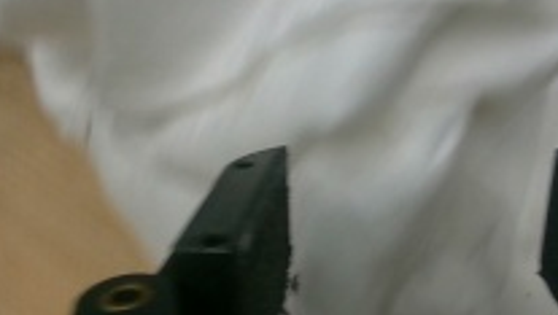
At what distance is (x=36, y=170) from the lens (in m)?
0.26

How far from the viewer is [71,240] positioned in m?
0.23

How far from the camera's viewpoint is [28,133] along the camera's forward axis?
0.886ft

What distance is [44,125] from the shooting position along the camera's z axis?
0.889 ft

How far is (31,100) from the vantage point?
282 mm

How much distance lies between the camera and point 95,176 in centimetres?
24.7

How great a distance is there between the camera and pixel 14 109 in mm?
281

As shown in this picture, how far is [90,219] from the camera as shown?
0.23 m

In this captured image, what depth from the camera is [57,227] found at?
9.25 inches
